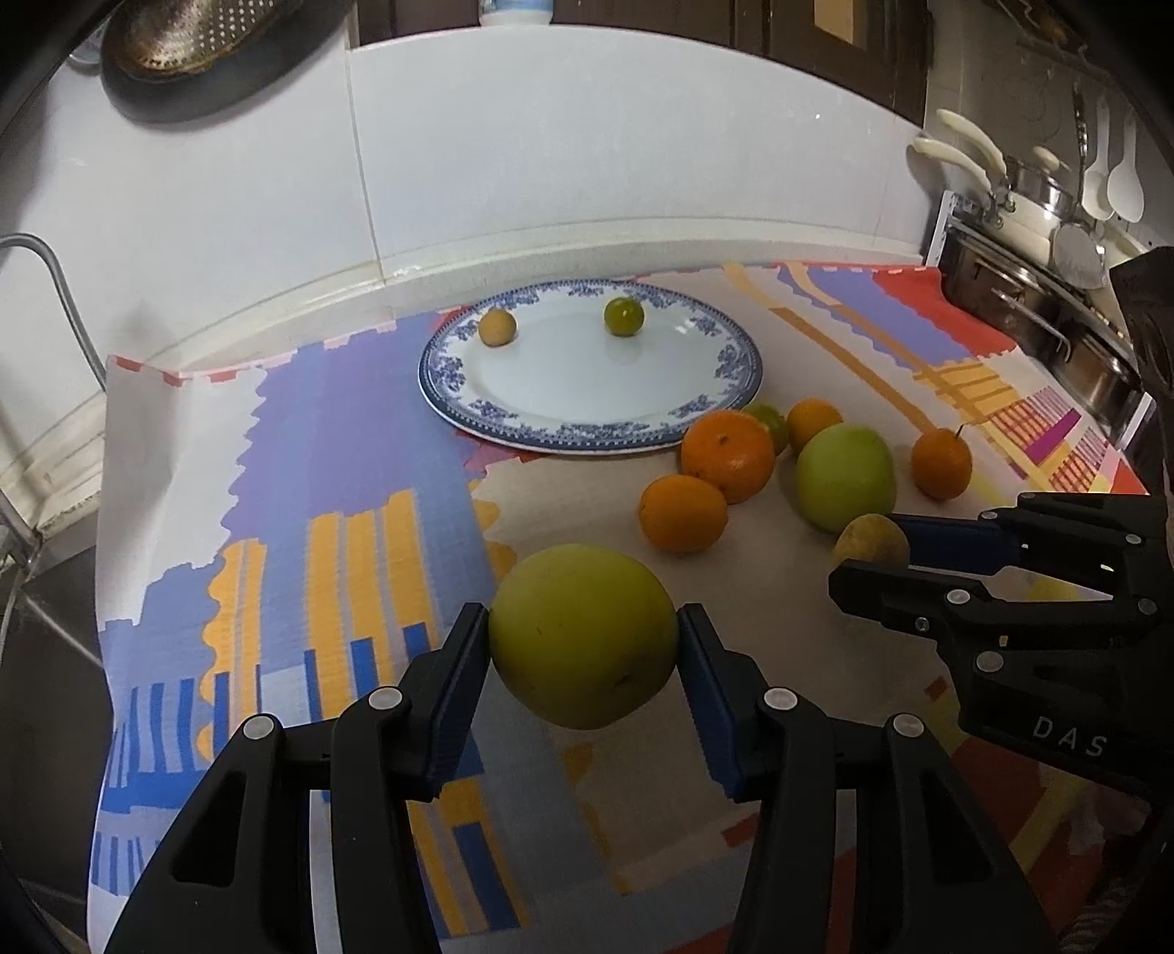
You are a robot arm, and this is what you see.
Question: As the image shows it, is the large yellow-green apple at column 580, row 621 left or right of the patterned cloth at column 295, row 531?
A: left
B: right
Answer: B: right

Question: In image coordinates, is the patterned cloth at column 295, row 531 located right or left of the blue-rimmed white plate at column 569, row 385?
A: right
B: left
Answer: B: left

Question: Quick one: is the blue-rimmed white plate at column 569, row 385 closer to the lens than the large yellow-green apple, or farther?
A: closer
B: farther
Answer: B: farther

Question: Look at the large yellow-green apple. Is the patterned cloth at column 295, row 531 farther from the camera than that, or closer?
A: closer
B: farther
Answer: B: farther

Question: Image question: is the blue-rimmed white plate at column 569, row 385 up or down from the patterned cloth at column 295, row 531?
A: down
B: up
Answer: B: up

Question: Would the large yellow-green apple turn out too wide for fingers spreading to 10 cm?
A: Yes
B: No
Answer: B: No

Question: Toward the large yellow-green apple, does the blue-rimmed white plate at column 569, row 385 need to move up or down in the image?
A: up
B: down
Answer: B: down

